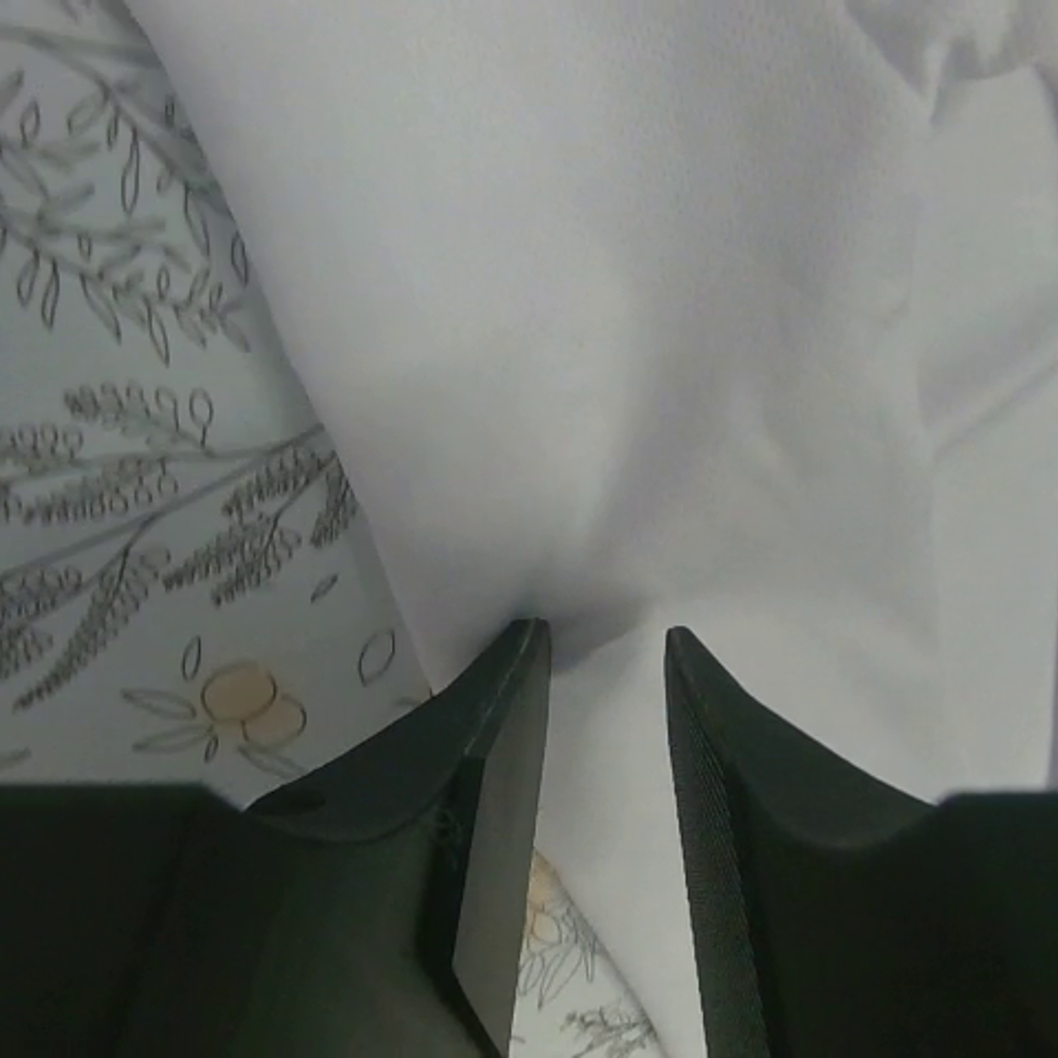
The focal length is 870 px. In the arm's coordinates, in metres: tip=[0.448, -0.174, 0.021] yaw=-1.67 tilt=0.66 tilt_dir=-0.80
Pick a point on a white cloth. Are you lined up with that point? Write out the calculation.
White cloth: at (591, 265)
Going straight down, the gripper lands at: (586, 629)
Gap right in the image ≈ 0.001 m
Gap up in the image ≈ 0.061 m
Image right, in the arm's axes = (cos(yaw), sin(yaw)) = (cos(-1.67), sin(-1.67)) = (-0.099, -0.995)
Image up, in the arm's axes = (-sin(yaw), cos(yaw)) = (0.995, -0.099)
Move = gap right × image right + gap up × image up = 0.001 × (-0.099, -0.995) + 0.061 × (0.995, -0.099) = (0.061, -0.007) m
Target = tip + move = (0.448, -0.174) + (0.061, -0.007) = (0.509, -0.181) m
Length of the move = √(0.061² + (-0.007)²) = 0.061 m
Lined up (within 0.02 m)? 0.061 ≥ 0.02, so no
